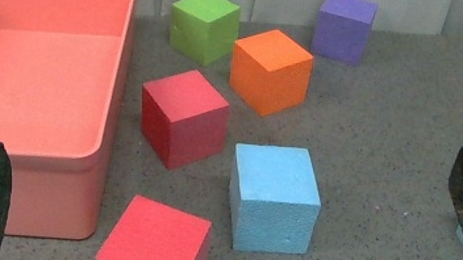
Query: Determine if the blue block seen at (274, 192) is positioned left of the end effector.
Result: No.
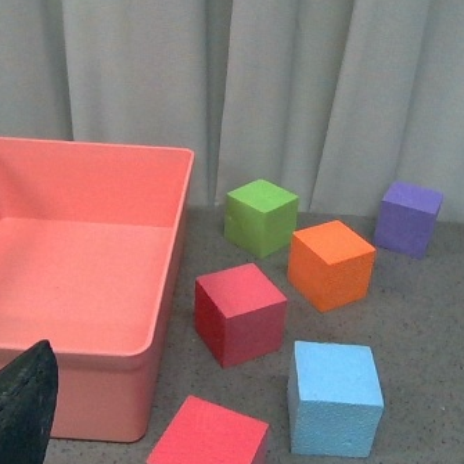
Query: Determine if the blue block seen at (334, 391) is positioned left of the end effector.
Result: No.
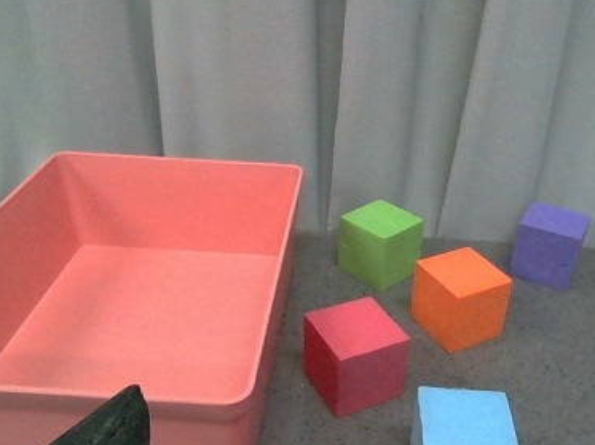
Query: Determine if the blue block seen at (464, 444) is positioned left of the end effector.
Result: No.
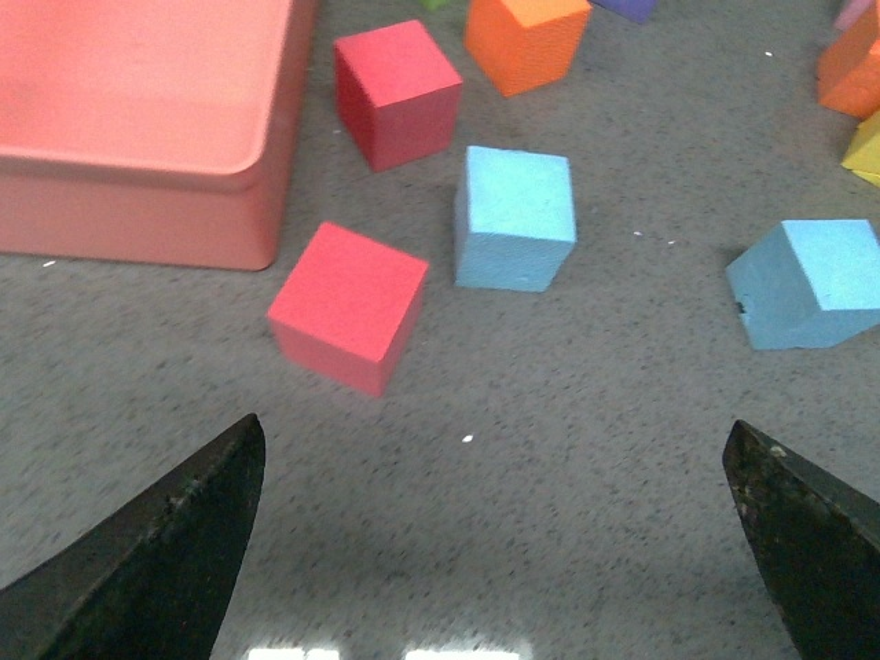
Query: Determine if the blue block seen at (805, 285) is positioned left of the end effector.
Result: No.
